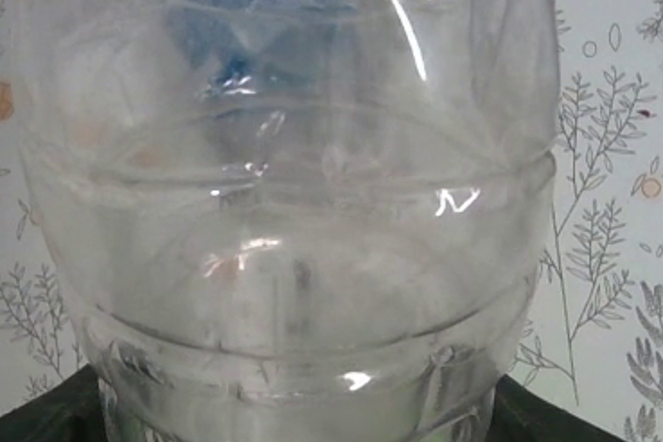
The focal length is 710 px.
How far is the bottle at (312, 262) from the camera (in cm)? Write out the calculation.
Real span ≈ 20.5 cm
Edges: (56, 262), (536, 262)
Span in the image = 536 - 56 = 480 px
Depth = focal length * real span / span in the image = 710 * 20.5 / 480 = 30.3 cm
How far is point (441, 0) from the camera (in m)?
0.30
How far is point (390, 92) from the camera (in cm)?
29.7
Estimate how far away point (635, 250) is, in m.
0.28
